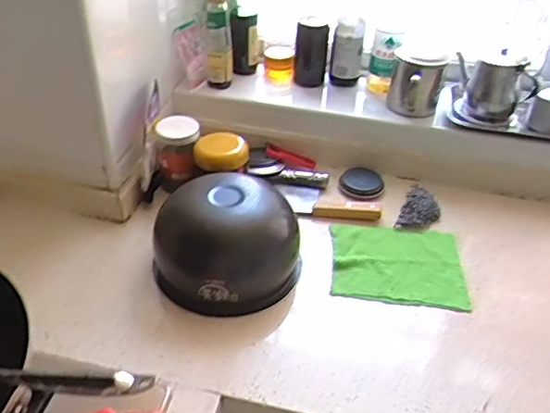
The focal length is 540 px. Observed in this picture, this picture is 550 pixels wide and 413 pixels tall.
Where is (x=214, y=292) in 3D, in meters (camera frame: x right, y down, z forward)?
(-0.082, 0.116, 0.737)

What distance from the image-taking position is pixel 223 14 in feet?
3.280

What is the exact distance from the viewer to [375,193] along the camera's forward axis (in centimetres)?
98.2

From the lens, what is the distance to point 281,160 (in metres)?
1.027

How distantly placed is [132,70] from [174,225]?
582mm

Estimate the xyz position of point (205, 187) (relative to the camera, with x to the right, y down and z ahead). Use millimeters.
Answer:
(-102, -28, 796)

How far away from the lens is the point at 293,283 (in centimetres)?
82.0

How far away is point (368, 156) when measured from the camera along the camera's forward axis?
1030mm

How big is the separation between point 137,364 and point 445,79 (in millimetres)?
842

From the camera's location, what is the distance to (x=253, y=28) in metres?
1.090

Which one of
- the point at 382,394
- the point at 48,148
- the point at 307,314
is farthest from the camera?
the point at 48,148

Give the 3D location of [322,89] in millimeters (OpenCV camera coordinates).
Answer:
(99, -244, 1137)

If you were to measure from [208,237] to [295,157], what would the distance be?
363 millimetres

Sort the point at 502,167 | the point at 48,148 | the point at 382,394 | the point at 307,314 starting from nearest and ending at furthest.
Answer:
the point at 382,394 → the point at 307,314 → the point at 48,148 → the point at 502,167

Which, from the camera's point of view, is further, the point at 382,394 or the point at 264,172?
the point at 264,172

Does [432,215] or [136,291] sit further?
[432,215]

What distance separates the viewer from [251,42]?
3.670ft

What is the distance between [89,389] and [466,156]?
2.560ft

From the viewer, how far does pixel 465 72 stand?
1.092 metres

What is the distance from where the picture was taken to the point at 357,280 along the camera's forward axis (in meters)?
0.823

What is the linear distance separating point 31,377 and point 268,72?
0.815m

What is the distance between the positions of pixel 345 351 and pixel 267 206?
0.744 feet

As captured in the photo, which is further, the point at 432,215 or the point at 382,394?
the point at 432,215
